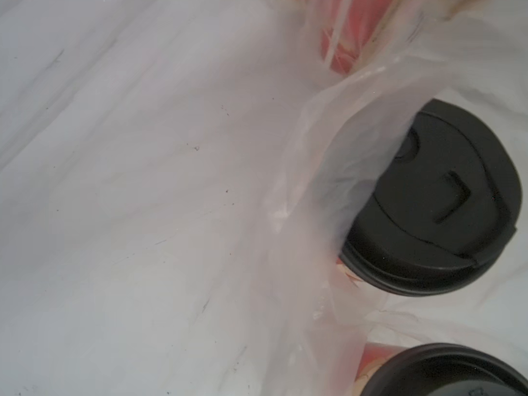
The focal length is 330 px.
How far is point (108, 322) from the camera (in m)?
0.305
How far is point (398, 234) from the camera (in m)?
0.135
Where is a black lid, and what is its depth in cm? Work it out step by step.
Location: (432, 228)
Opposite edges: (395, 293), (490, 130)
Span in the image = √((490 - 395)² + (293 - 130)²) = 189 px
Physical span ≈ 7.9 cm
Distance = focal length × physical span / span in the image = 330 × 7.9 / 189 = 13.8 cm
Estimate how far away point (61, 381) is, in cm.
29.8
